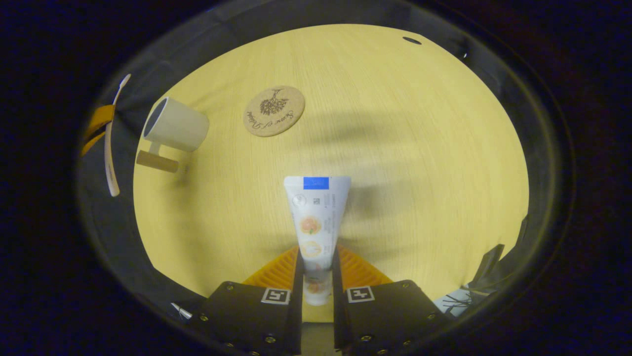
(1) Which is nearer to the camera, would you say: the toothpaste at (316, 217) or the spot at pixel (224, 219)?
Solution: toothpaste at (316, 217)
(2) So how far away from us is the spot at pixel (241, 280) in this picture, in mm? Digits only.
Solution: 190
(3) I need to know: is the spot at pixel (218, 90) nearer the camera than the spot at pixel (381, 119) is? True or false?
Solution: false
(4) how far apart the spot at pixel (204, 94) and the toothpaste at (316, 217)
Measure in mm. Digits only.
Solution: 387
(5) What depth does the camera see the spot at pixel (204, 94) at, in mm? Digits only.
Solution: 237
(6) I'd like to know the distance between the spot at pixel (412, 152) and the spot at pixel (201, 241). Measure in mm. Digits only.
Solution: 326
